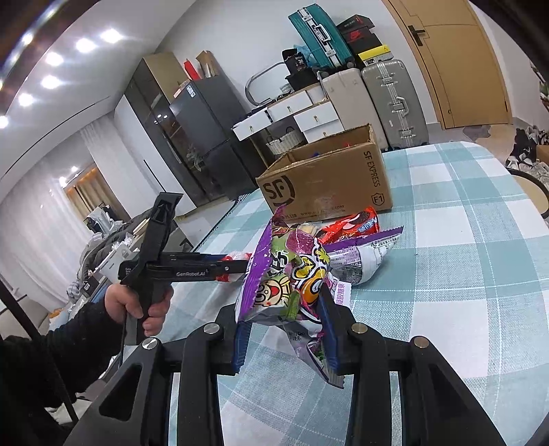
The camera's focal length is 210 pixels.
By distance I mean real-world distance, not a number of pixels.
- From the spot at pixel (169, 136), how far is the spot at pixel (417, 203)?
- 3.22 meters
- What's the distance between the spot at pixel (238, 159) and the spot at pixel (141, 164)?
- 2.29 meters
- What depth would a depth sensor at the camera report for the spot at pixel (417, 203)?
- 0.29 meters
- What depth would a depth sensor at the camera report for the spot at pixel (312, 178)?
- 0.32 meters
- hey which is further back, the spot at pixel (169, 136) or the spot at pixel (141, 164)
- the spot at pixel (141, 164)
